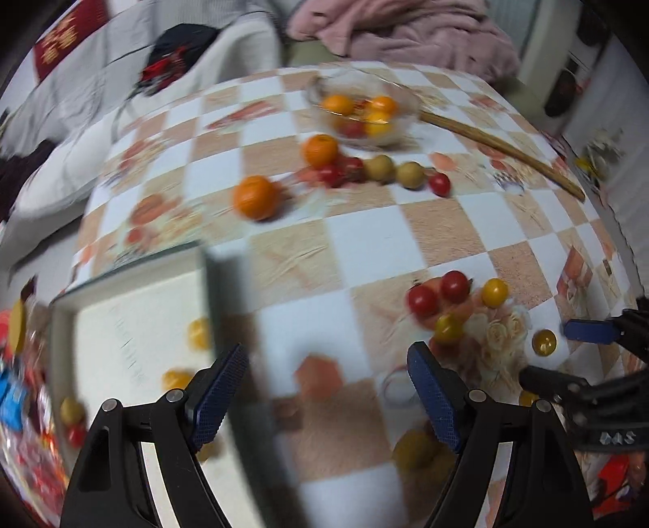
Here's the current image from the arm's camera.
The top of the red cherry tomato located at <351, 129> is 0.040 m above the tabletop.
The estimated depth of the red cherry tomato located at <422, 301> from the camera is 0.157 m.
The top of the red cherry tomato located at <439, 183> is 0.017 m above the tabletop.
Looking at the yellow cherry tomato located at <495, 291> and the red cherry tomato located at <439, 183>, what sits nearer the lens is the yellow cherry tomato.
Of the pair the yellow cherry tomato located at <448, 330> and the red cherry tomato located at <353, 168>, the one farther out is the red cherry tomato.
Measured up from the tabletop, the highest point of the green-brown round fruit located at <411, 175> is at 0.023 m.
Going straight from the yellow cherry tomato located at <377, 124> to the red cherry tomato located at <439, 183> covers 0.079 m.
